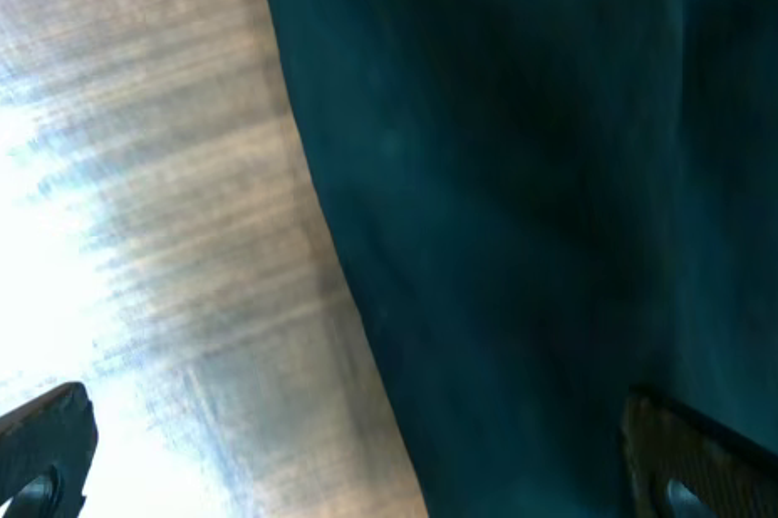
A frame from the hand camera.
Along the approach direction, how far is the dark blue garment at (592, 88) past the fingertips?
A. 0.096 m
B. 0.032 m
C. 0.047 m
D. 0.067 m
D

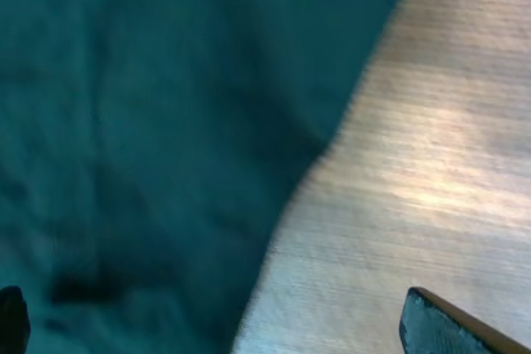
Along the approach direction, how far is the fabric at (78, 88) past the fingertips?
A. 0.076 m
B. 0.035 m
A

